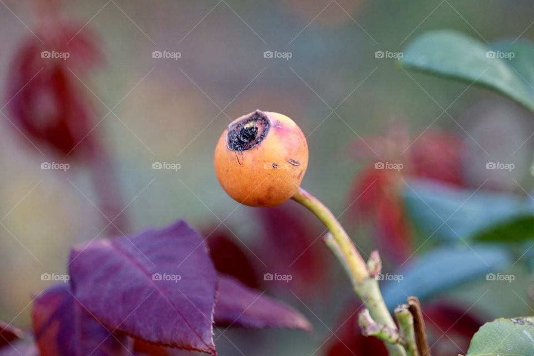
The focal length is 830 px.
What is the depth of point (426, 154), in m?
0.272
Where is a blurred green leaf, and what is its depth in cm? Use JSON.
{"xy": [441, 272], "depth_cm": 20.4}
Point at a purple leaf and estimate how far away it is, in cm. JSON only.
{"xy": [252, 308], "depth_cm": 14.9}
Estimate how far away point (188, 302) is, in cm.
12.4
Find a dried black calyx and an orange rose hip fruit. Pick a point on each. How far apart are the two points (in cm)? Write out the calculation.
Dried black calyx: at (248, 132), depth ≈ 12.0 cm
Orange rose hip fruit: at (261, 159), depth ≈ 11.7 cm
Difference across the image ≈ 0.4 cm
Depth difference = 12.0 − 11.7 = 0.3 cm
Total distance = √(difference across the image² + depth difference²) = √(0.4² + 0.3²) = 0.5 cm
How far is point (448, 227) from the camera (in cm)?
21.6
